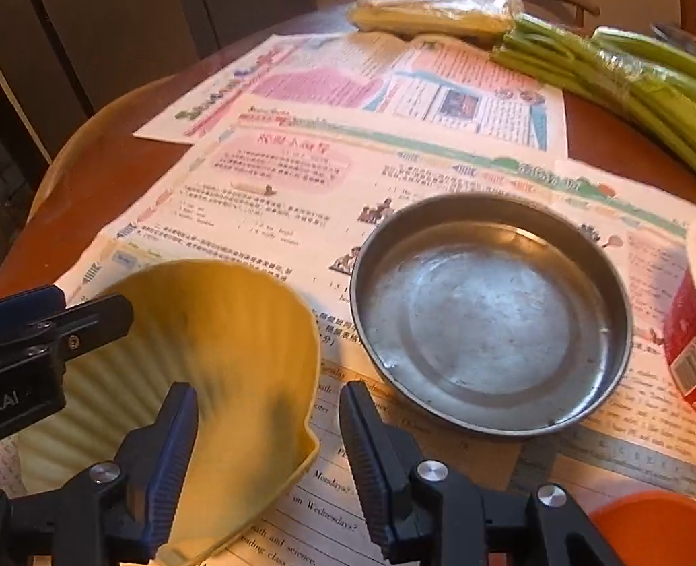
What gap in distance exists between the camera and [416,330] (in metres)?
0.192

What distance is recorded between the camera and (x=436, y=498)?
7.1 centimetres

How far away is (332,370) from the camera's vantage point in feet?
0.602

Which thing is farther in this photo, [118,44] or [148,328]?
[118,44]

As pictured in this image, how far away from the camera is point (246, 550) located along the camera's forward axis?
134 millimetres

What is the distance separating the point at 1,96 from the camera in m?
1.000

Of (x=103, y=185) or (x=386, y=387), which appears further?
(x=103, y=185)

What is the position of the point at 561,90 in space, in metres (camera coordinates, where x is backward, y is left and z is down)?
(-0.344, -0.223, -0.188)

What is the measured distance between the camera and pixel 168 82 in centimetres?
43.4

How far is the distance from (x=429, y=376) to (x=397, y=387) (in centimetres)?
3.1

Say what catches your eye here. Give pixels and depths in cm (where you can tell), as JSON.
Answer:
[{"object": "round metal pan", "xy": [492, 313], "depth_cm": 19.5}, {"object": "yellow shell-shaped plate", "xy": [196, 340], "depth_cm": 19.0}, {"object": "orange bowl", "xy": [660, 550]}, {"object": "plastic bag", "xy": [438, 3], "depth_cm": 39.9}]

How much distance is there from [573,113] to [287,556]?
389 mm

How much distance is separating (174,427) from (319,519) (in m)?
0.085

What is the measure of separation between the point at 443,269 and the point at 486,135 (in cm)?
14.5

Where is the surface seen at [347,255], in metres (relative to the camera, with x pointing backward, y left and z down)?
(-0.227, 0.000, -0.015)

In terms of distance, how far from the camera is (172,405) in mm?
96

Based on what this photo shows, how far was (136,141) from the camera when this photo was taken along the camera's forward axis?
1.125 feet

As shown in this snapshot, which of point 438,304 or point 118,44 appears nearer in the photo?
point 438,304
